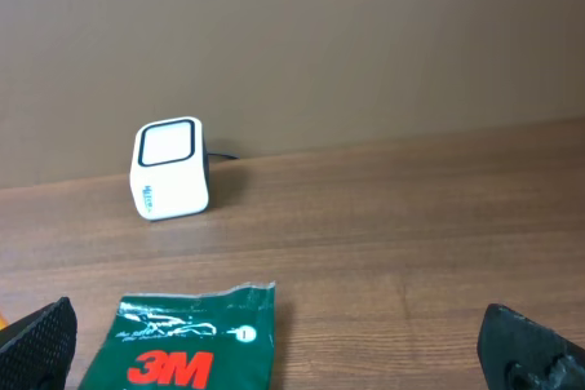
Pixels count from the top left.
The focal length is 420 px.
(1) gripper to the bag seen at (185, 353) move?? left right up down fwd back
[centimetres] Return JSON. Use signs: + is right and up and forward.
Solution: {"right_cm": -6.8, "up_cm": -17.6, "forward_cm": 14.9}
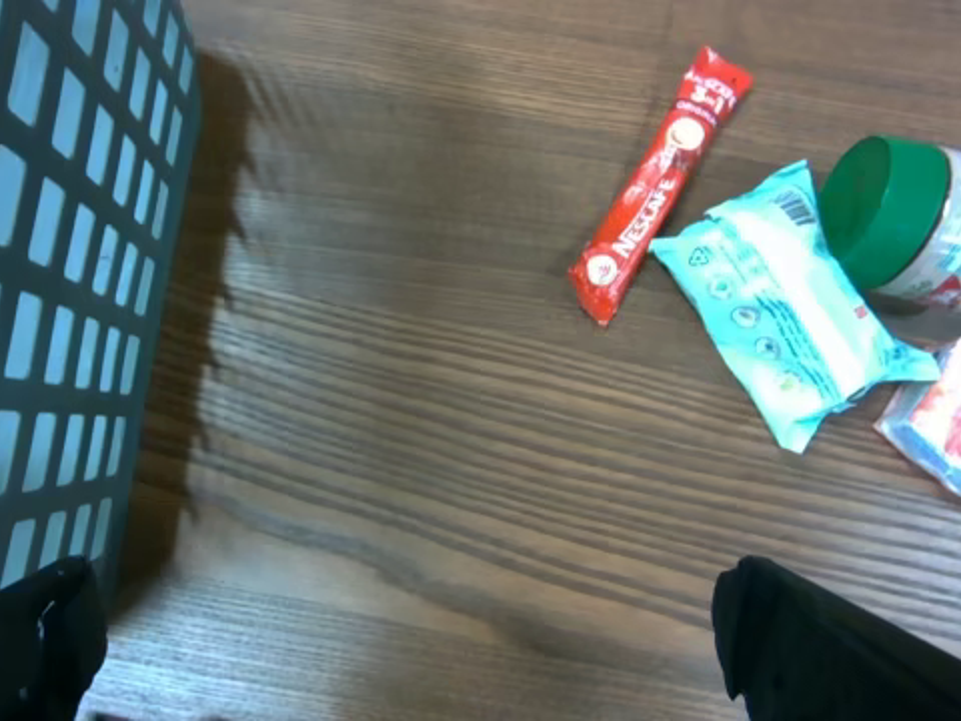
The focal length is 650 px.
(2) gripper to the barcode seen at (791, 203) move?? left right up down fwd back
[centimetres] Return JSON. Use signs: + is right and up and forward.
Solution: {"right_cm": 17.5, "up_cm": 0.6, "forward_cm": 23.3}
